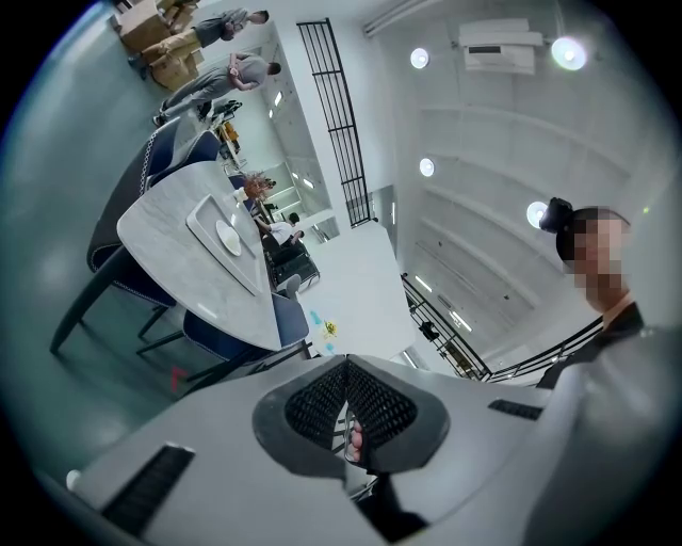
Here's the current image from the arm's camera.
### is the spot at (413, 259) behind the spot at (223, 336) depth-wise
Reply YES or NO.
YES

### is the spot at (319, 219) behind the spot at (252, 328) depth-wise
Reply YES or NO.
YES

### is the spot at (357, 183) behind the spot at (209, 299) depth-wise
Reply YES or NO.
YES

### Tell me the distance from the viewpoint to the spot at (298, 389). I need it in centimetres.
6.4 cm

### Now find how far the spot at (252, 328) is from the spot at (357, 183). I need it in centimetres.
484.7 cm

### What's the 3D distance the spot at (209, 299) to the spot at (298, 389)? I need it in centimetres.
38.6 cm

